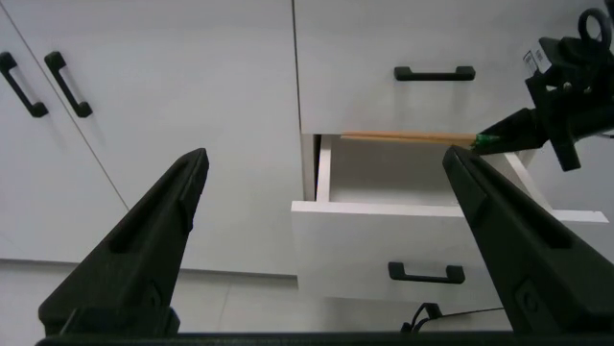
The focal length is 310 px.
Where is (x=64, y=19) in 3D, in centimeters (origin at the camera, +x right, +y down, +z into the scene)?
(-32.6, -21.4, 42.6)

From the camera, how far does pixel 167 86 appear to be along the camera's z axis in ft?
1.572

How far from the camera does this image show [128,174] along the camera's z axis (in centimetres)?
60.8

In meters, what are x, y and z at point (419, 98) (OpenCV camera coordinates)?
(0.166, -0.116, 0.462)

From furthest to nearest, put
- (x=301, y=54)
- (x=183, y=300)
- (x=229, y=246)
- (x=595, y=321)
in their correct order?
(x=183, y=300) > (x=229, y=246) > (x=301, y=54) > (x=595, y=321)

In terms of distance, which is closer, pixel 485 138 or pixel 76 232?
pixel 485 138

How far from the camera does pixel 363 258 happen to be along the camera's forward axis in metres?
0.449

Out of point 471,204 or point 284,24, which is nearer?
point 471,204

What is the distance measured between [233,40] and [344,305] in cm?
67.8

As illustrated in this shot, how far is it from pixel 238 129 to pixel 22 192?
1.722 ft

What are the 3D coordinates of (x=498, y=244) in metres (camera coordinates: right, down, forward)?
(0.059, 0.020, 0.097)

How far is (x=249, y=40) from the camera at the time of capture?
424 millimetres

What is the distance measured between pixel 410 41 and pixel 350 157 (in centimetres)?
34.5

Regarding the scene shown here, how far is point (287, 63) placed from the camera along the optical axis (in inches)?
17.39

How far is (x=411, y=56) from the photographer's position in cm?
42.4

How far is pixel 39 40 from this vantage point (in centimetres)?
45.0

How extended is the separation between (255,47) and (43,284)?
969mm

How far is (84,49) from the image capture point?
0.451 meters

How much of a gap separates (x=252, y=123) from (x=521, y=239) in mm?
461

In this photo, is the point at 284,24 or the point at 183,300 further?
the point at 183,300

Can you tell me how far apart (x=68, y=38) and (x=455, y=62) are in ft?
1.760

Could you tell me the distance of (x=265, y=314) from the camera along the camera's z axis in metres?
0.813

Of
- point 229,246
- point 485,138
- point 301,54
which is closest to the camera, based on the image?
point 485,138
